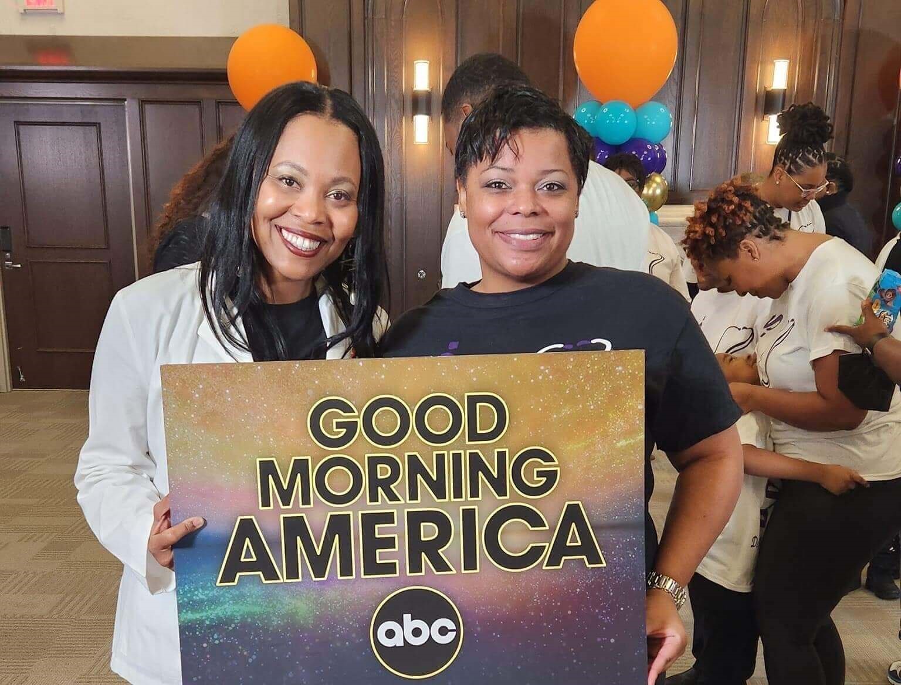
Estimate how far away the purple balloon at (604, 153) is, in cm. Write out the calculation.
Edges: (600, 139), (600, 164)
Actual size ≈ 15.1 cm
Size in the image = 164 − 139 = 25 px
Focal length ≈ 710 px
Distance = focal length × actual size ÷ size in the image = 710 × 15.1 ÷ 25 = 428.8 cm
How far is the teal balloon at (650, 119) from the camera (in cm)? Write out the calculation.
Edges: (653, 101), (653, 143)
Actual size ≈ 25.4 cm
Size in the image = 143 − 101 = 42 px
Distance = focal length × actual size ÷ size in the image = 710 × 25.4 ÷ 42 = 429.4 cm
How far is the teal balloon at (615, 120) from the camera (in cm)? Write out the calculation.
Edges: (615, 100), (615, 145)
Actual size ≈ 26.2 cm
Size in the image = 145 − 100 = 45 px
Distance = focal length × actual size ÷ size in the image = 710 × 26.2 ÷ 45 = 413.4 cm
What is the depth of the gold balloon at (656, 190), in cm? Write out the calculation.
Edges: (654, 173), (654, 212)
Actual size ≈ 23.0 cm
Size in the image = 212 − 173 = 39 px
Distance = focal length × actual size ÷ size in the image = 710 × 23.0 ÷ 39 = 418.7 cm
